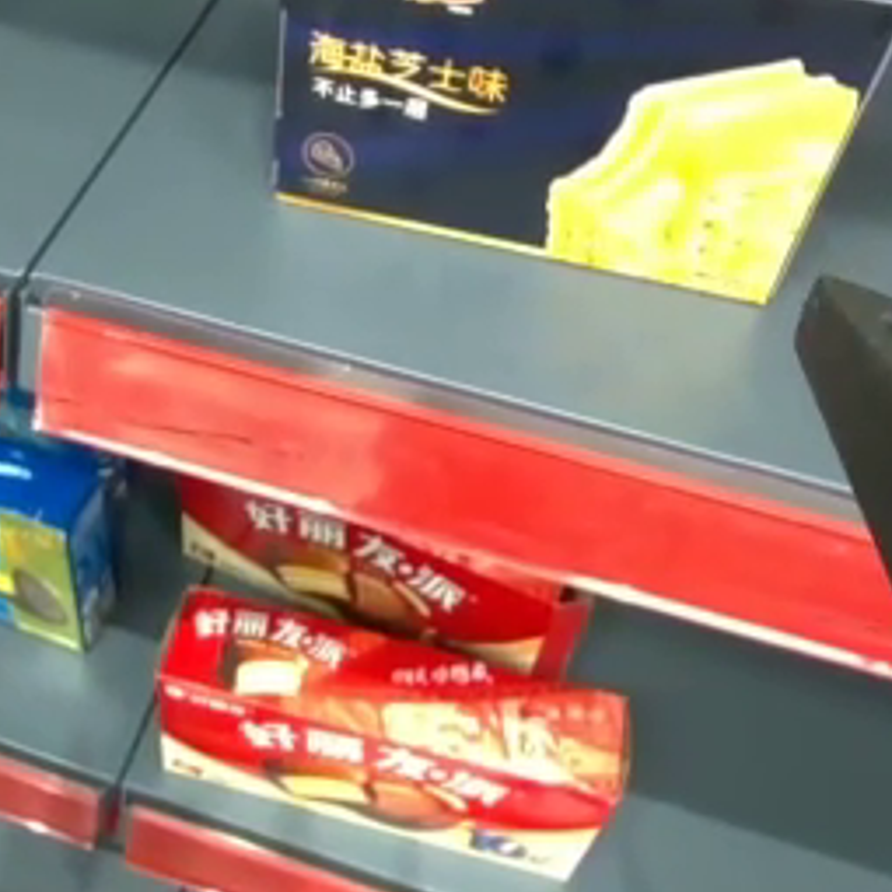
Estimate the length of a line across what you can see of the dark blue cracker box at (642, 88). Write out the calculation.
True size: about 16.8 cm
Edges: (283, 12), (848, 132)
Size in the image = sqrt((848 - 283)^2 + (132 - 12)^2) = 578 px
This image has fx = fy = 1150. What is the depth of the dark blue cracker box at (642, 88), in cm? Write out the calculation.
Distance from the camera = focal length * true size / size in the image = 1150 * 16.8 / 578 = 33.4 cm
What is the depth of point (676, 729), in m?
0.717
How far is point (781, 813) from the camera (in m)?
0.687
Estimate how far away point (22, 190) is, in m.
0.385
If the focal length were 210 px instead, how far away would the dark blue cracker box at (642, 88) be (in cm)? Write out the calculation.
Distance from the camera = focal length * true size / size in the image = 210 * 16.8 / 578 = 6.1 cm
